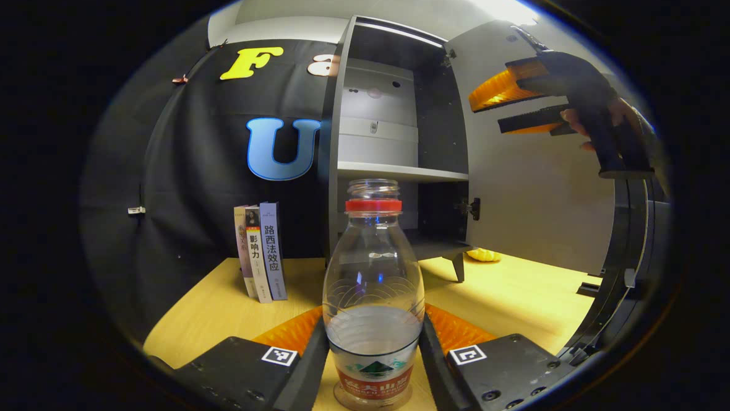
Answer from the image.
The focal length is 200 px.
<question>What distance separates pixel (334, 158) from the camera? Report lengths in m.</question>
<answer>The camera is 0.339 m from pixel (334, 158).</answer>
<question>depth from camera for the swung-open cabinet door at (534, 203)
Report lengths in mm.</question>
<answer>Looks like 293 mm.</answer>
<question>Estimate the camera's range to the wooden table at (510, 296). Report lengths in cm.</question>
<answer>Close to 37.9 cm.</answer>
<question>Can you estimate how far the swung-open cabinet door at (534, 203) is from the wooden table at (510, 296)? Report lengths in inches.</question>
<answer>I'd say 12.0 in.</answer>
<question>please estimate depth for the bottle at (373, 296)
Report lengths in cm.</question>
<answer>The depth is 8.8 cm.</answer>
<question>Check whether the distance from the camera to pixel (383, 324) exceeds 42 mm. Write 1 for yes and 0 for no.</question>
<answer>1</answer>
